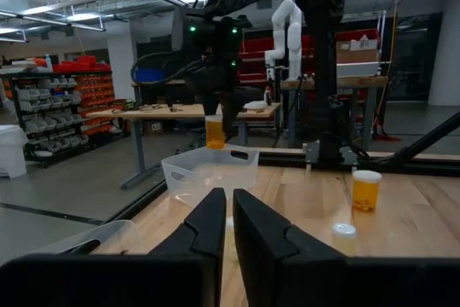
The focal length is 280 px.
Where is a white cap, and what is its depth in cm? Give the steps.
Location: (343, 229)
Opposite edges: (332, 231), (355, 231)
Apparent size = 355 - 332 = 23 px
Real size ≈ 2.7 cm
Depth = focal length * real size / apparent size = 280 * 2.7 / 23 = 32.9 cm
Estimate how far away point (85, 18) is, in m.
5.551
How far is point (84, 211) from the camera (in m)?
2.594
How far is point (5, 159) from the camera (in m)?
3.522
